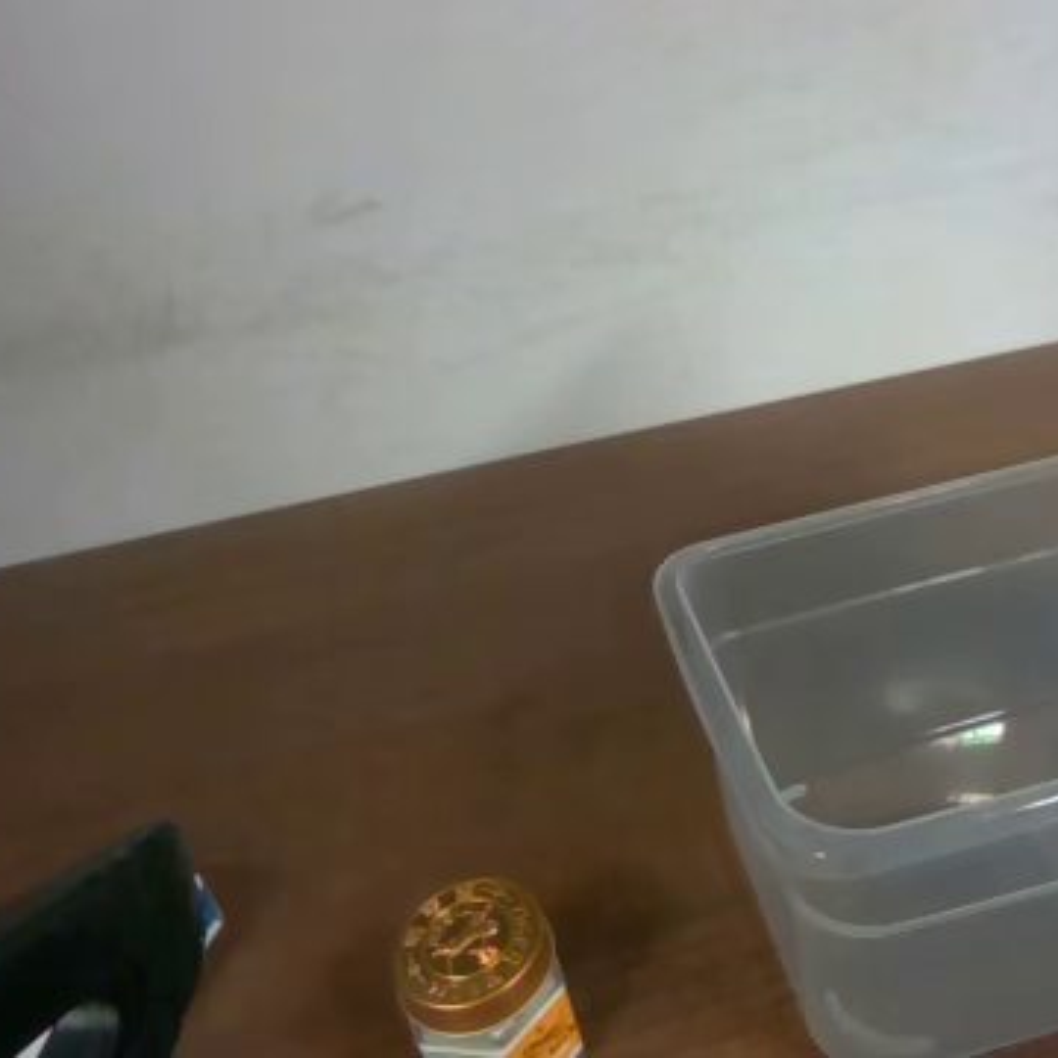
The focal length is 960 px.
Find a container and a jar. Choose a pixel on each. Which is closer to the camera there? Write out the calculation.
Container: pixel (1027, 650), depth ~ 34.2 cm
Jar: pixel (483, 1000), depth ~ 22.7 cm
Depths: 22.7 < 34.2
Answer: jar
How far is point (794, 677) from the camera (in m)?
0.322
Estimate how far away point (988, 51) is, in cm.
58.1
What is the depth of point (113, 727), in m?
0.429
